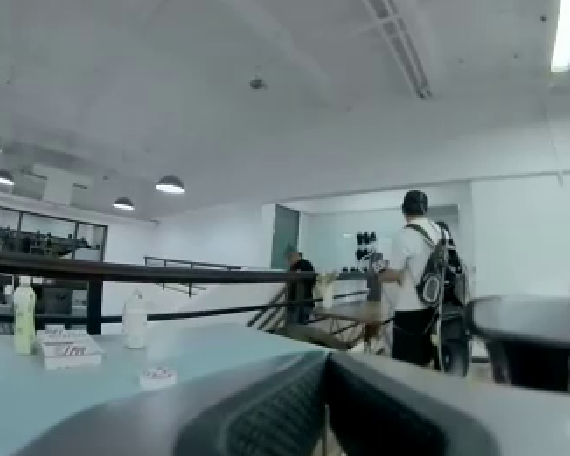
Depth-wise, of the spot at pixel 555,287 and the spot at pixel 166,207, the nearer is the spot at pixel 555,287.
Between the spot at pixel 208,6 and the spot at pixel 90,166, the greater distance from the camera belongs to the spot at pixel 90,166.
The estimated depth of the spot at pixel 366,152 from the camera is 12.3 ft.
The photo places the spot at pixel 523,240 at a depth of 7.8 ft.
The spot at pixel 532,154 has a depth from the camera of 7.5 ft.
